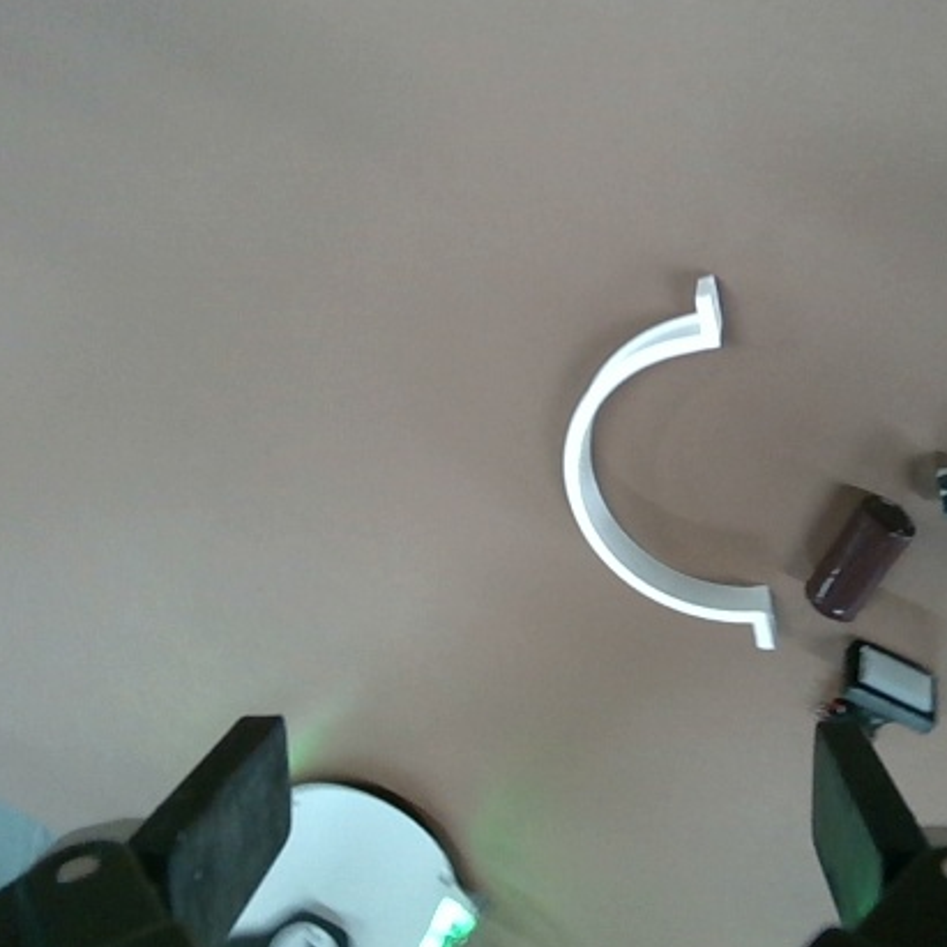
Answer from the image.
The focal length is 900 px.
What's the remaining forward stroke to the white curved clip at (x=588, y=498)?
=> The white curved clip at (x=588, y=498) is 0.302 m ahead.
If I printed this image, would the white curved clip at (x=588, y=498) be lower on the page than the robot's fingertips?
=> No.
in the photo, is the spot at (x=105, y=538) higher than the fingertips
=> Yes.
